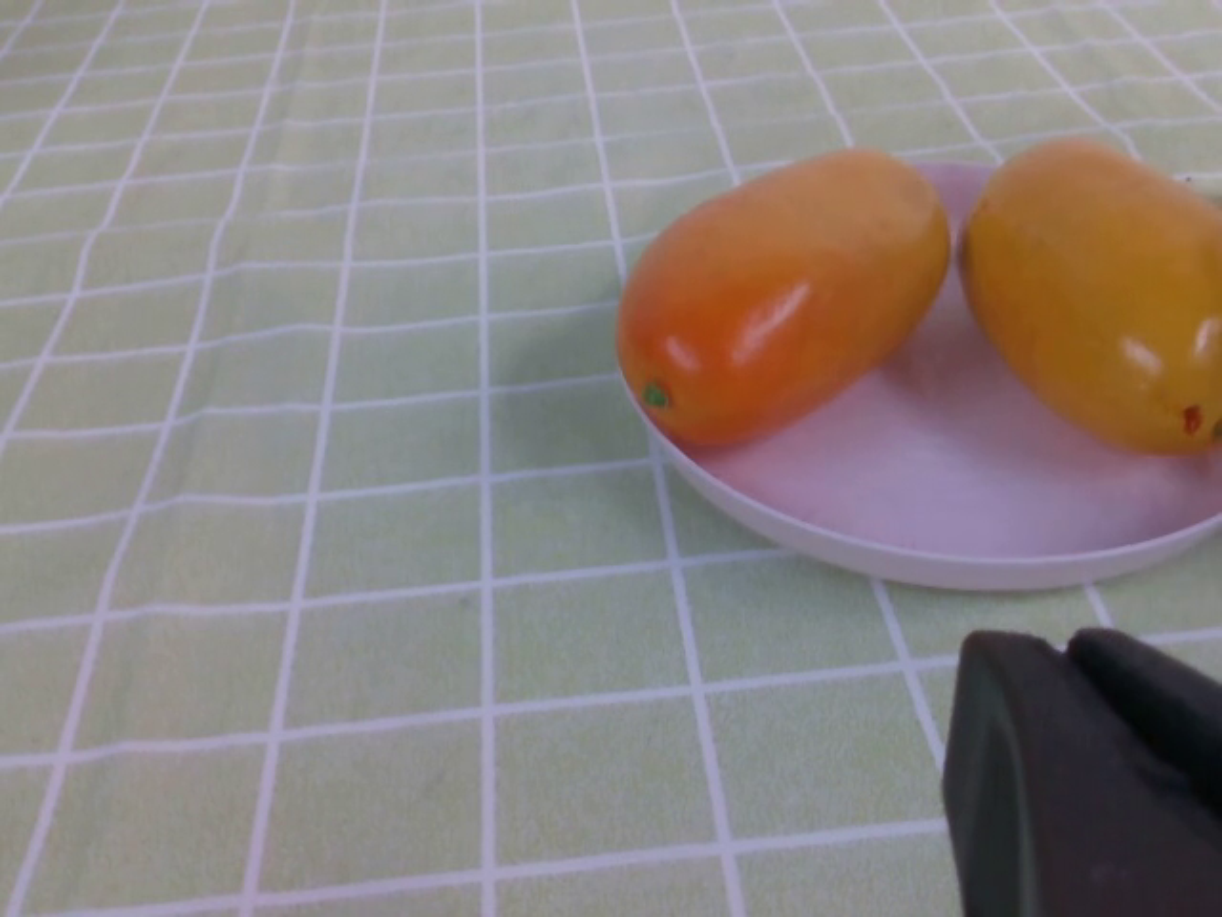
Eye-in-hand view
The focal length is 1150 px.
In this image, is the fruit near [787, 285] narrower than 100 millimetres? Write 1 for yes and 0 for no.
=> 1
